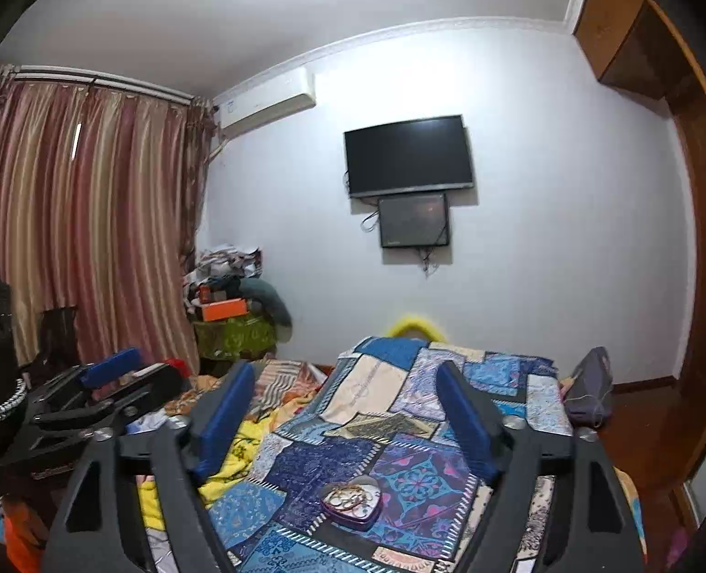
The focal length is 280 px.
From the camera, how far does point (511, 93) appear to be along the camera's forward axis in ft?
3.96

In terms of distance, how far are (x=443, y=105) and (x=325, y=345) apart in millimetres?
1761

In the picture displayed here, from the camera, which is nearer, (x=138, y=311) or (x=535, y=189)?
(x=535, y=189)

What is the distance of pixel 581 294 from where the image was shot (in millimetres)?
1242

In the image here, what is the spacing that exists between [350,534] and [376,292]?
148.6 centimetres

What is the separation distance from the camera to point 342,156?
1.69 metres

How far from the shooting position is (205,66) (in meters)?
1.49

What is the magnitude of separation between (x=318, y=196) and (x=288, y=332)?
3.255 ft

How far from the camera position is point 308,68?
166.2 cm

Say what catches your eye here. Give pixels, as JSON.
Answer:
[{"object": "yellow blanket", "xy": [232, 466]}]

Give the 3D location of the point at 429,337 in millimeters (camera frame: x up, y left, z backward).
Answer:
(-303, -455, -1634)

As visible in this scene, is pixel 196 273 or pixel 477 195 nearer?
pixel 477 195

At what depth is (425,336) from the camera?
5.385 feet

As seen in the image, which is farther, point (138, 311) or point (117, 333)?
point (138, 311)

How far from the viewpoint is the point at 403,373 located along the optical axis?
2.891 ft

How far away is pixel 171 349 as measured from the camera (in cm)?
165.2

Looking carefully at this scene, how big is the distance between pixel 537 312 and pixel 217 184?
2.55 meters

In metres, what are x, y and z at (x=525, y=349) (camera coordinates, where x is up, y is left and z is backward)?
(-0.365, -1.023, -1.425)
